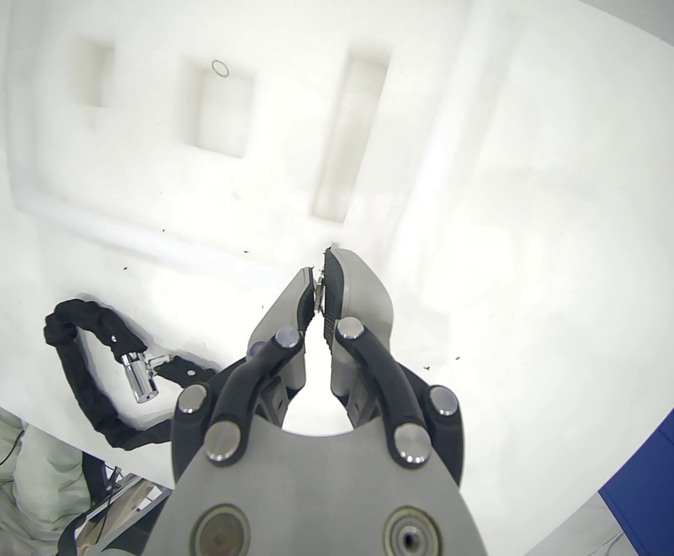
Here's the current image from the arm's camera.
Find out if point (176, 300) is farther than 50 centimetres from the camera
no
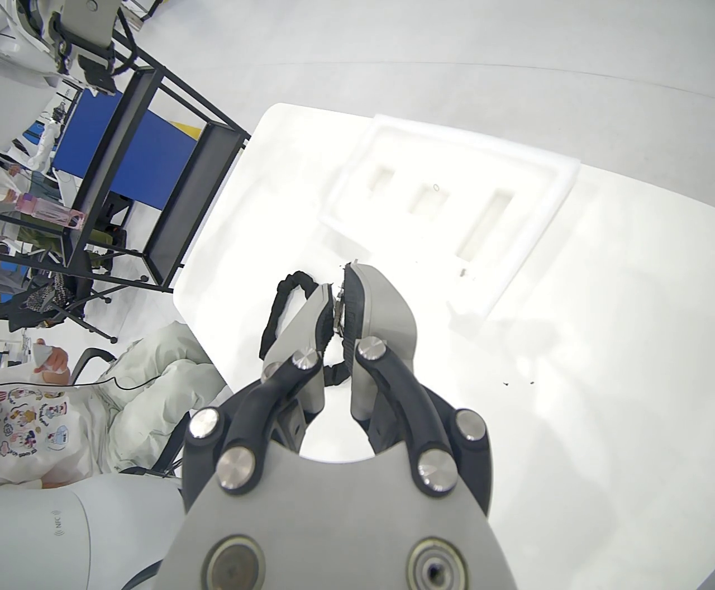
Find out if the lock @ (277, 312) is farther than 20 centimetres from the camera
yes
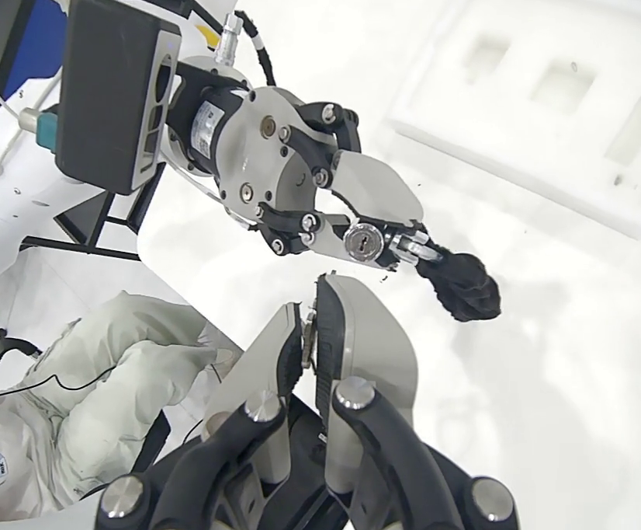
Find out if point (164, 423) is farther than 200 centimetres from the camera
no
